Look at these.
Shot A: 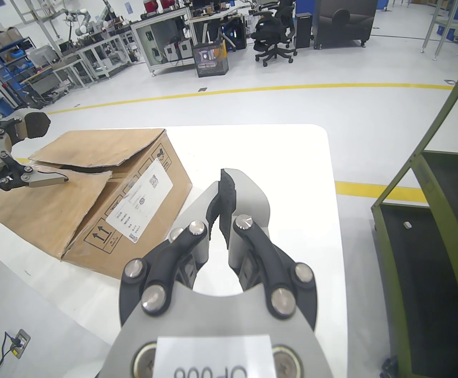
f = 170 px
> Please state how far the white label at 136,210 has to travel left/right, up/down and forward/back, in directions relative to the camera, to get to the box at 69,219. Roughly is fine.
6 cm to the left; 0 cm down; 6 cm back
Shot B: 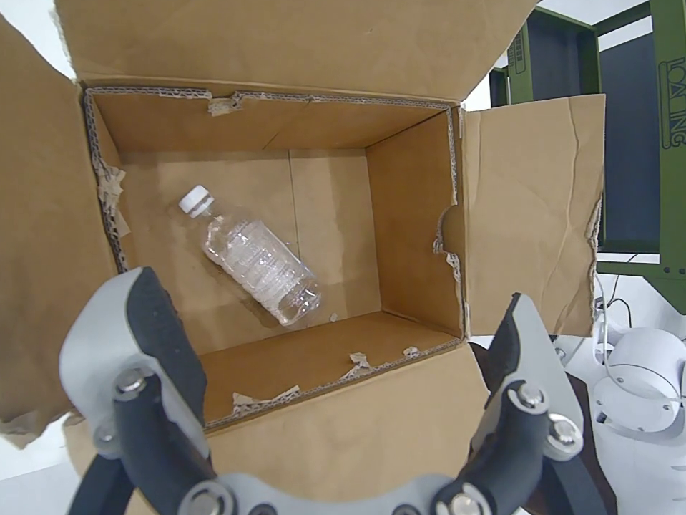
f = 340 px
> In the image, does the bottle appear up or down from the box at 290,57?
down
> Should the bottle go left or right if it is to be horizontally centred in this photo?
right
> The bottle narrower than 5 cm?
nope
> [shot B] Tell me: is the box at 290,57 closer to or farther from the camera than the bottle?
closer
